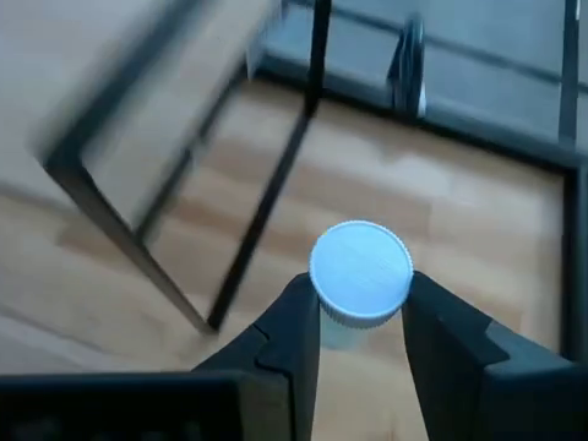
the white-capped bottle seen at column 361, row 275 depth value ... 9.6cm
